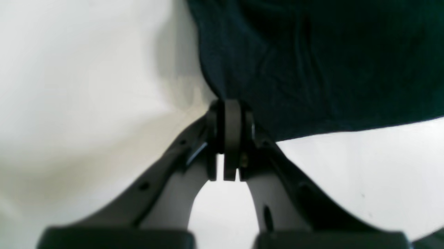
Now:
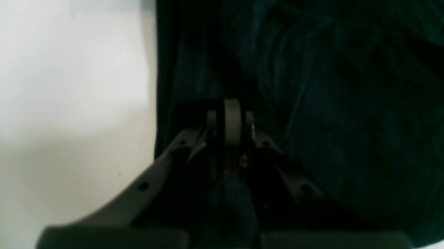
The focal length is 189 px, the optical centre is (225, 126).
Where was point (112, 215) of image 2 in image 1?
on the gripper
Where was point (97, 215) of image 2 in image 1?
on the gripper
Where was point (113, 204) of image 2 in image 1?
on the gripper
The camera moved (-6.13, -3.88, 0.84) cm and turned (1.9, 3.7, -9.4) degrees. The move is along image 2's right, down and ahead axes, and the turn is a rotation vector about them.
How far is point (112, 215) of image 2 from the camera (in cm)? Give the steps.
Same point in image 1: it moves with the camera, so can't triangulate
Depth ≈ 5.1 cm
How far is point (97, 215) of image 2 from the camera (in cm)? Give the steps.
Same point in image 1: it moves with the camera, so can't triangulate
Depth ≈ 5.1 cm
